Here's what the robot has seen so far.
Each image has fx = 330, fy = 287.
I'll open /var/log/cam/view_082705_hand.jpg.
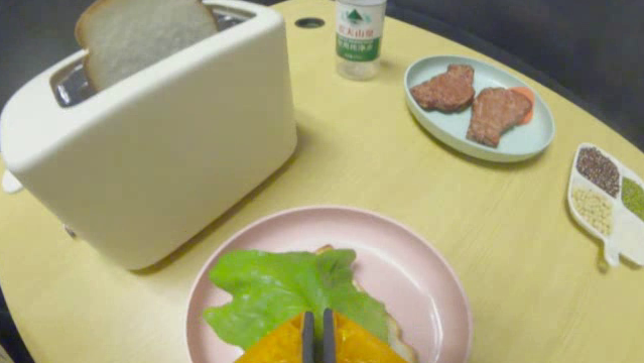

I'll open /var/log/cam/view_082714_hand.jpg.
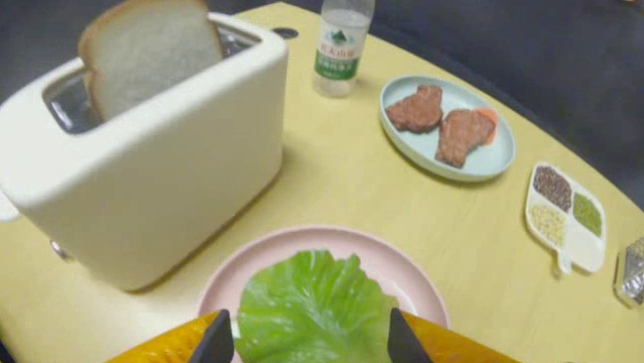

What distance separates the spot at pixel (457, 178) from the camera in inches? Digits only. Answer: 14.5
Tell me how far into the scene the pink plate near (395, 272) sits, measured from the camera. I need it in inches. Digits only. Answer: 10.9
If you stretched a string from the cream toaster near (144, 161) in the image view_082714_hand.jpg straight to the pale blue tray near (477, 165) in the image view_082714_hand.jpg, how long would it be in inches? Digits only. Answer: 14.9
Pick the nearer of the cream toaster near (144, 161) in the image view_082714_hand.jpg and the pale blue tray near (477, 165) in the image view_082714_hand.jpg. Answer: cream toaster
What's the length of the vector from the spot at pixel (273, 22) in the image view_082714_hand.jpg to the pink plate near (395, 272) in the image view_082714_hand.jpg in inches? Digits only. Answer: 22.8
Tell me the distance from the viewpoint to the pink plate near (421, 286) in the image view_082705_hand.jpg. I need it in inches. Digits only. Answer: 9.2
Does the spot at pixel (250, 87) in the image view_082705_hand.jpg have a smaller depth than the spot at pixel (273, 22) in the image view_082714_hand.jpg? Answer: yep
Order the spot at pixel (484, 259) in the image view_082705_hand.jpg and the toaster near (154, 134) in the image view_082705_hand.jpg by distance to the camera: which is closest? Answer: toaster near (154, 134) in the image view_082705_hand.jpg
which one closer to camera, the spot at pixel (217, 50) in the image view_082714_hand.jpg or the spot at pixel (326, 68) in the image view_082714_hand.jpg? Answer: spot at pixel (217, 50) in the image view_082714_hand.jpg
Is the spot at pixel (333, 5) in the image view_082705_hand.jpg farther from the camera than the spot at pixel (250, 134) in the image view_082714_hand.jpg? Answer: yep
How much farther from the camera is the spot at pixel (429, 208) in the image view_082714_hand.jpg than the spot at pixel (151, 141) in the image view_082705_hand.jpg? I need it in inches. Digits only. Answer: 6.8
